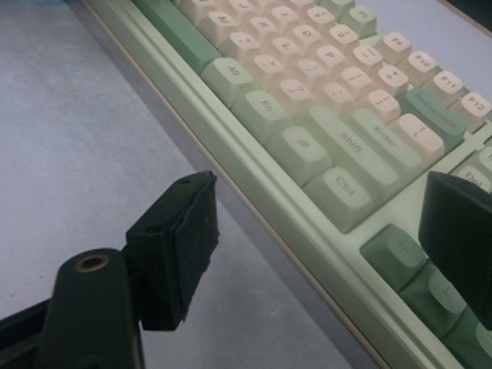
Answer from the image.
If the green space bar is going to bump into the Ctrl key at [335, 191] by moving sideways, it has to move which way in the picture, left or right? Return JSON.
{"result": "right"}

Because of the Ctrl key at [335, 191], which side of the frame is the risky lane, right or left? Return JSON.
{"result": "right"}

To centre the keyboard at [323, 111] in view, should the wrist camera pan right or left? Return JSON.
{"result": "right"}

